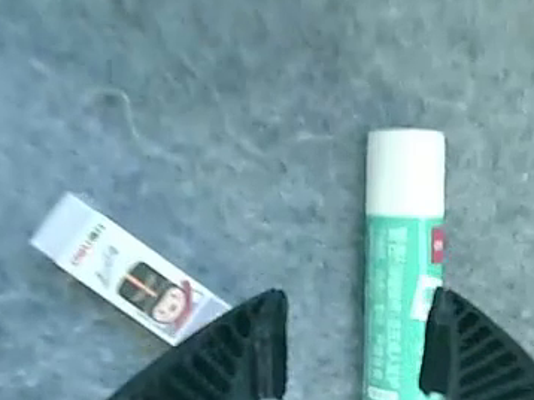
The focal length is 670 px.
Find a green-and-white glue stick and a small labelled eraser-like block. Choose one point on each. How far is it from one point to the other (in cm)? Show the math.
Green-and-white glue stick: at (401, 291), depth ≈ 17.1 cm
Small labelled eraser-like block: at (130, 269), depth ≈ 16.2 cm
Gap across the image ≈ 6.7 cm
Depth gap = 17.1 − 16.2 = 0.9 cm
Total distance = √(gap across the image² + depth gap²) = √(6.7² + 0.9²) = 6.8 cm
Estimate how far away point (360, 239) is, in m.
0.18
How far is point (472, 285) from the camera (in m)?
0.19
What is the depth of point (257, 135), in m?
0.18
